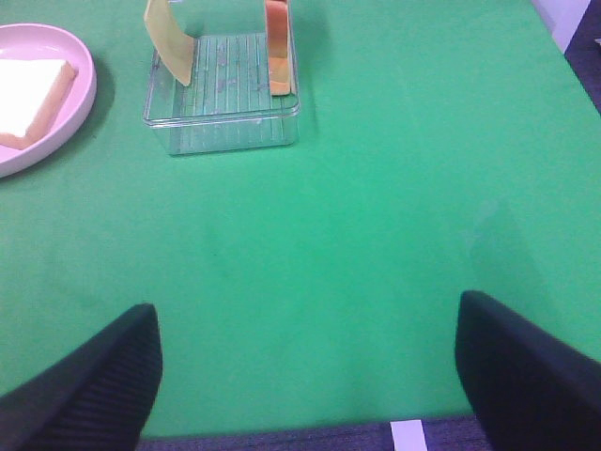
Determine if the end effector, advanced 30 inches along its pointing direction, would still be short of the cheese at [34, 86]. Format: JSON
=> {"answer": false}
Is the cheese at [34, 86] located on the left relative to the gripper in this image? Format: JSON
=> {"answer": true}
